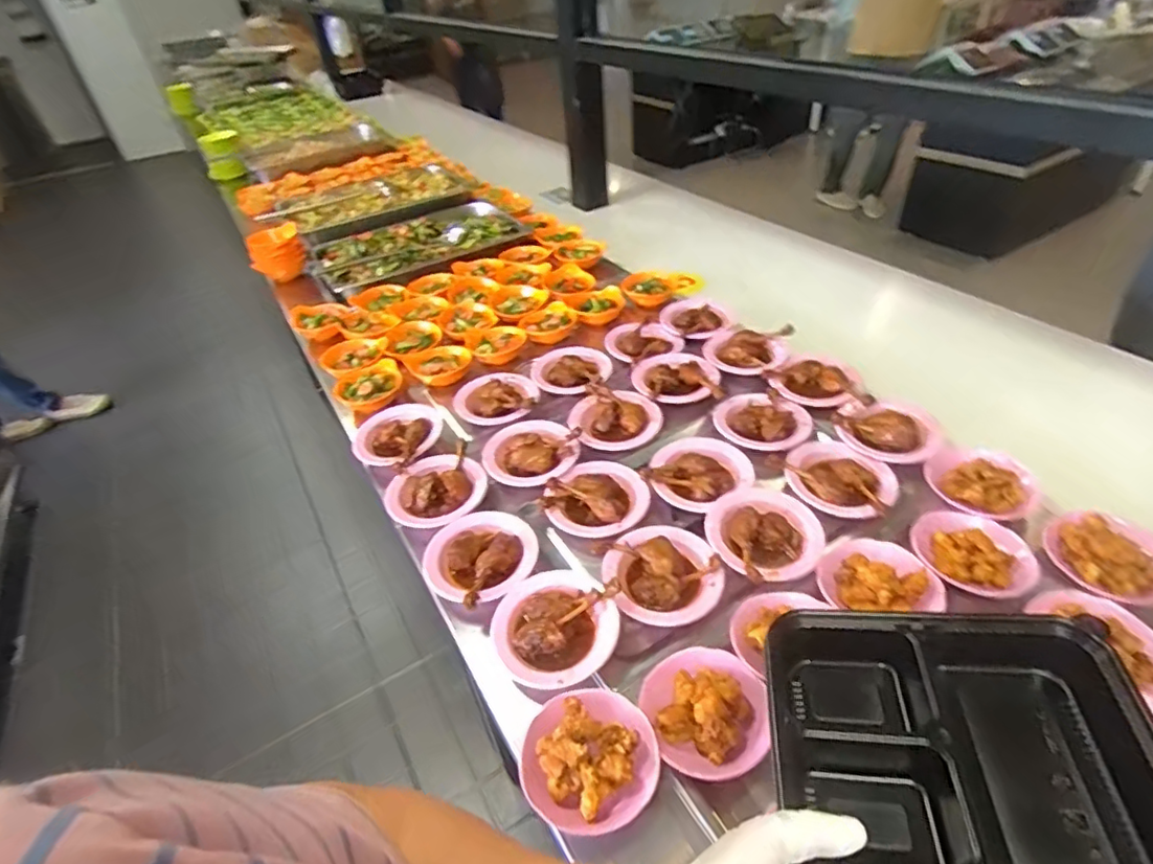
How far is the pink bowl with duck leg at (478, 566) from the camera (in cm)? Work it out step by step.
Edge pixels: (422, 558), (538, 557)
Physical size ≈ 15.4 cm
Size in pixels = √((538 - 422)² + (558 - 557)²) = 116 px
Focal length ≈ 610 px
Depth = focal length × physical size / size in pixels = 610 × 15.4 / 116 = 81.0 cm
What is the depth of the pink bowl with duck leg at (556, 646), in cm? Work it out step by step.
Edge pixels: (489, 630), (620, 630)
Physical size ≈ 15.4 cm
Size in pixels = 620 - 489 = 131 px
Depth = focal length × physical size / size in pixels = 610 × 15.4 / 131 = 71.7 cm
